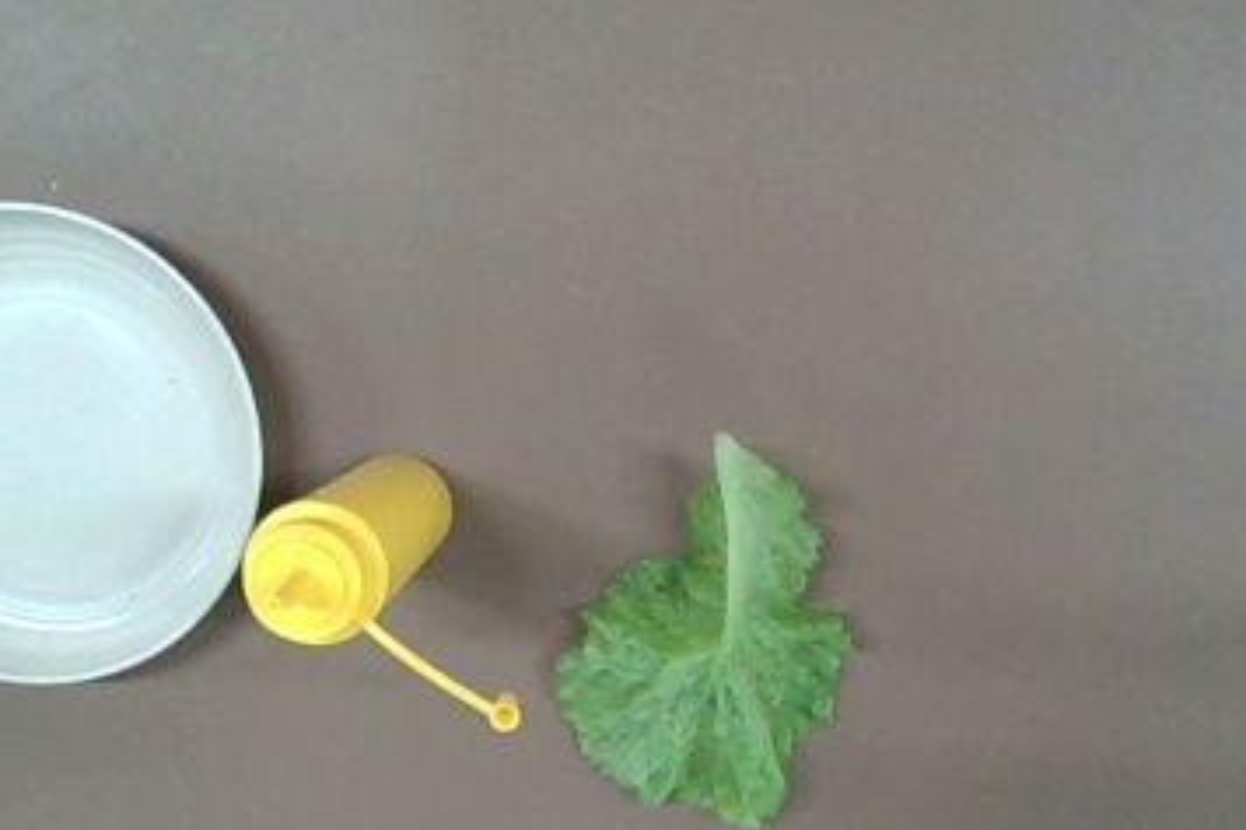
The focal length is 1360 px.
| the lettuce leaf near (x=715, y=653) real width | 10.8 cm. |
